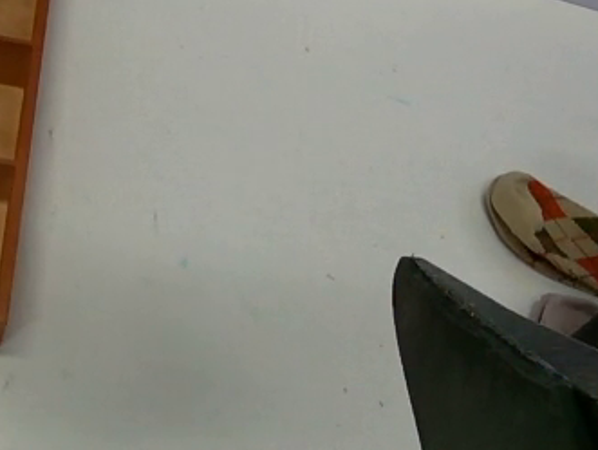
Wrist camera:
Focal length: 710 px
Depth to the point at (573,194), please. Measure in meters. 0.631 meters
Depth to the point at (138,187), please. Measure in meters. 0.453 meters
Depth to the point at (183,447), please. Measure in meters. 0.400 meters
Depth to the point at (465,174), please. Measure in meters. 0.586 meters
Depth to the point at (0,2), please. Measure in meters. 0.458 meters
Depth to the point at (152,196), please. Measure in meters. 0.454 meters
